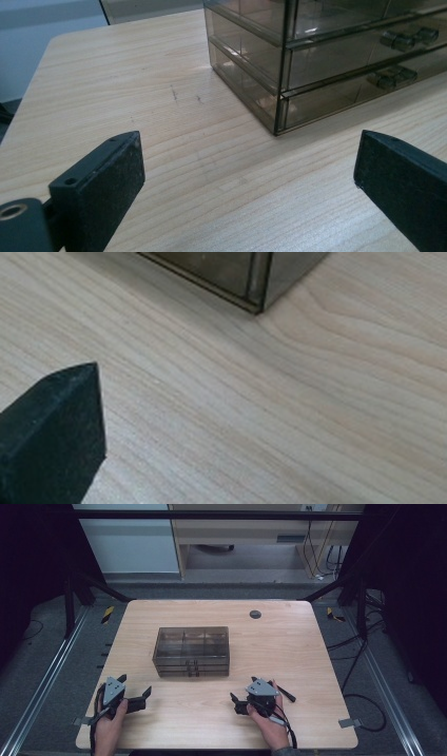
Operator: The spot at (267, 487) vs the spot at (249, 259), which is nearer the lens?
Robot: The spot at (267, 487).
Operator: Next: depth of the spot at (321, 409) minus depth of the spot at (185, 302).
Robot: About -3.1 cm.
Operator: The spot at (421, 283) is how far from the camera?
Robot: About 19.6 cm.
